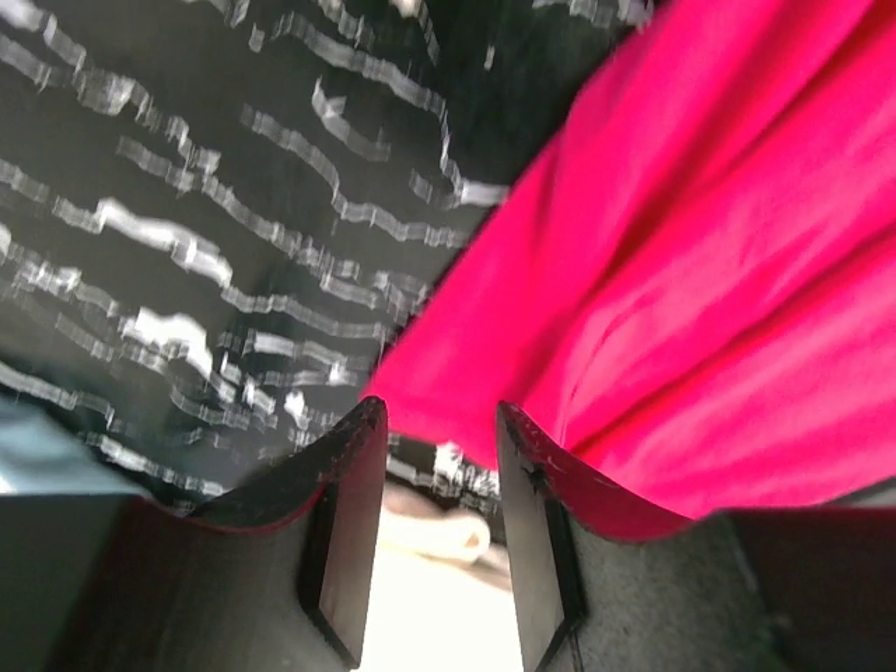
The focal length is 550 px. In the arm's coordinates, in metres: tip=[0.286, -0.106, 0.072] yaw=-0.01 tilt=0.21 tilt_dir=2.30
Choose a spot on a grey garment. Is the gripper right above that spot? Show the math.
Grey garment: at (45, 461)
Where the gripper would land: (468, 291)
Offset right in the image ≈ -0.228 m
Offset up in the image ≈ -0.133 m
Image right, in the arm's axes = (cos(yaw), sin(yaw)) = (cos(-0.01), sin(-0.01)) = (1.000, -0.010)
Image up, in the arm's axes = (-sin(yaw), cos(yaw)) = (0.010, 1.000)
Move = offset right * image right + offset up * image up = -0.228 * (1.000, -0.010) + (-0.133) * (0.010, 1.000) = (-0.229, -0.131) m
Goal = tip + move = (0.286, -0.106) + (-0.229, -0.131) = (0.057, -0.237) m
Length of the move = sqrt((-0.229)^2 + (-0.131)^2) = 0.264 m
Lined up (within 0.02 m)? 0.264 >= 0.02, so no
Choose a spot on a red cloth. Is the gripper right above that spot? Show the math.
Red cloth: at (676, 293)
Where the gripper would land: (468, 291)
Offset right in the image ≈ 0.065 m
Offset up in the image ≈ 0.015 m
Image right, in the arm's axes = (cos(yaw), sin(yaw)) = (cos(-0.01), sin(-0.01)) = (1.000, -0.010)
Image up, in the arm's axes = (-sin(yaw), cos(yaw)) = (0.010, 1.000)
Move = offset right * image right + offset up * image up = 0.065 * (1.000, -0.010) + 0.015 * (0.010, 1.000) = (0.065, 0.014) m
Goal = tip + move = (0.286, -0.106) + (0.065, 0.014) = (0.351, -0.092) m
Length of the move = sqrt(0.065^2 + 0.014^2) = 0.066 m
Lined up (within 0.02 m)? 0.066 >= 0.02, so no
